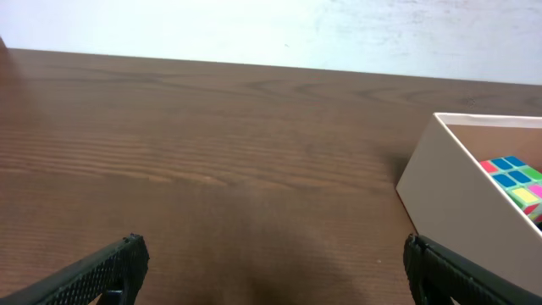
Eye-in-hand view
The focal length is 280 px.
The forward distance from the fingertips along the gripper's axis to the colourful puzzle cube @ (518, 178) is 14.5 cm.
Compared with the fingertips, the colourful puzzle cube @ (518, 178) sits off to the side by 22.7 cm right.
